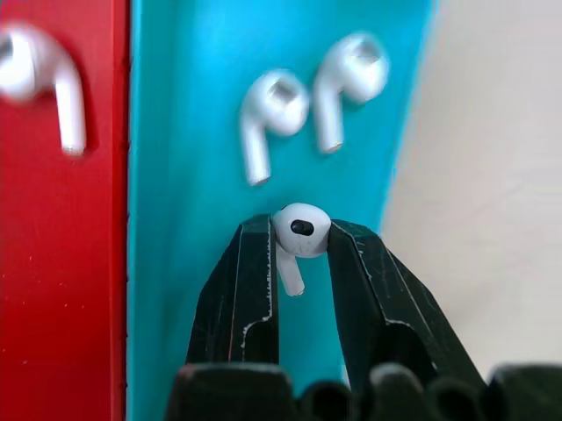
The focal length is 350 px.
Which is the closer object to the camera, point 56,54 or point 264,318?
point 264,318

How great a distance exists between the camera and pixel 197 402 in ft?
0.145

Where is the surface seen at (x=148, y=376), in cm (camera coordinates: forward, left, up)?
(10.2, 3.8, -5.0)

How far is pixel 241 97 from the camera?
98mm

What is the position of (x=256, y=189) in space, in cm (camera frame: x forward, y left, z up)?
(10.7, 0.6, 0.6)

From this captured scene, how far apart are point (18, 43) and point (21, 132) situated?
0.083 ft

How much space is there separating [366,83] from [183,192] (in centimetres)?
5.9

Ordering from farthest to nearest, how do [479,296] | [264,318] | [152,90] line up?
[479,296] > [152,90] > [264,318]

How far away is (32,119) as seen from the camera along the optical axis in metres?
0.093

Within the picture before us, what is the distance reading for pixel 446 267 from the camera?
0.124 metres

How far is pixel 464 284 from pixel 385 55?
0.086 meters

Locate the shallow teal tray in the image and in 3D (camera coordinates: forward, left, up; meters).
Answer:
[193, 220], at (0.104, 0.025, -0.003)

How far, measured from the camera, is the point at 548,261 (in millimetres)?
127

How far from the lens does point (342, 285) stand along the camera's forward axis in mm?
83

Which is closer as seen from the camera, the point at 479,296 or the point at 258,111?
the point at 258,111

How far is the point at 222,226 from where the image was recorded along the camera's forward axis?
0.355 ft

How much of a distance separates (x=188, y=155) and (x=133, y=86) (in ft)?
0.090

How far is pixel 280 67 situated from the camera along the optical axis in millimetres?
97
